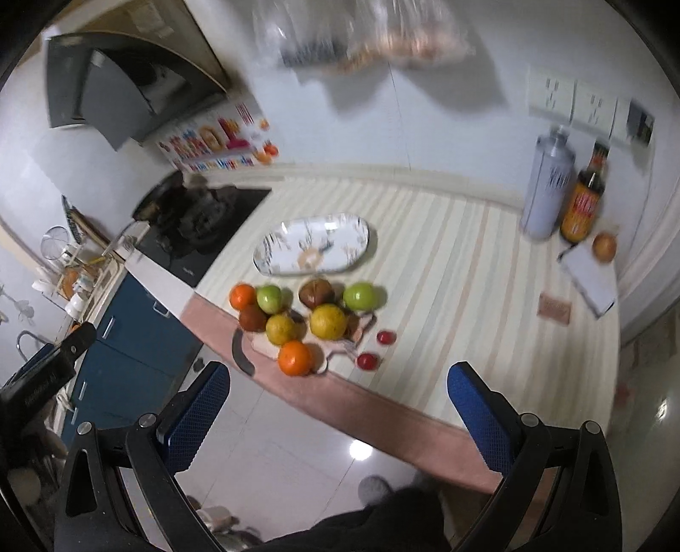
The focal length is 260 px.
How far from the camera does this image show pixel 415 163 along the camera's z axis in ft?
1.824

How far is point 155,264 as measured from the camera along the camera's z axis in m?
0.836

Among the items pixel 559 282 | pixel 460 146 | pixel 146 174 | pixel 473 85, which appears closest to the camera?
pixel 473 85

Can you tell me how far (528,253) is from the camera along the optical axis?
1.406 ft

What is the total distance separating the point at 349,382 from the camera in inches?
16.55

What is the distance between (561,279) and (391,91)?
505 millimetres

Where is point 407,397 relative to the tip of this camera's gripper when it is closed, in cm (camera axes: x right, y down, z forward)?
(10.8, 13.4, 24.9)

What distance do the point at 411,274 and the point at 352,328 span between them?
153mm

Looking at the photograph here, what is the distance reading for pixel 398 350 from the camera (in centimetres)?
42.4

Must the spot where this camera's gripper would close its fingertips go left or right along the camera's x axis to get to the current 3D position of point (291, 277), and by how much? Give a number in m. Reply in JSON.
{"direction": "left", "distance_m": 0.105}

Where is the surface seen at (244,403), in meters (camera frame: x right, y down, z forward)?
(-0.513, 0.626, 1.281)

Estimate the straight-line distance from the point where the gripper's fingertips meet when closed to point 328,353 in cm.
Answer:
33.9

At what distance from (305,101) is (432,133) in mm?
315

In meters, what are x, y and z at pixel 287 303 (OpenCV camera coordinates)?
(-0.106, 0.031, 0.543)

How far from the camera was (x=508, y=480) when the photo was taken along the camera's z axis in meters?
0.043

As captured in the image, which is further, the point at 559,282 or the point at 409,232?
the point at 409,232

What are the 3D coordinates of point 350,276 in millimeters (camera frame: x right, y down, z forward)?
(25, -25, 529)

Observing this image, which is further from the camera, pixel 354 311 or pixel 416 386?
pixel 354 311

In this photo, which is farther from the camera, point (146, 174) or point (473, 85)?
point (146, 174)

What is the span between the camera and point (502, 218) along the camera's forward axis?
0.488m

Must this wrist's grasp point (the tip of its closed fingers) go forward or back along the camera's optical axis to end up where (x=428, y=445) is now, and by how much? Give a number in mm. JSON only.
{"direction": "forward", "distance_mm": 199}

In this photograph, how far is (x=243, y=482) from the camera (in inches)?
40.71

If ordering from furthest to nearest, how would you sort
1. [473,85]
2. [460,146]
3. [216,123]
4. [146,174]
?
[146,174], [216,123], [460,146], [473,85]

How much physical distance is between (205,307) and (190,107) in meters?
0.602

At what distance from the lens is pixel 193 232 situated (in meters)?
0.780

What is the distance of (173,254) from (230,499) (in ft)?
4.205

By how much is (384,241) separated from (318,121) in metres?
0.357
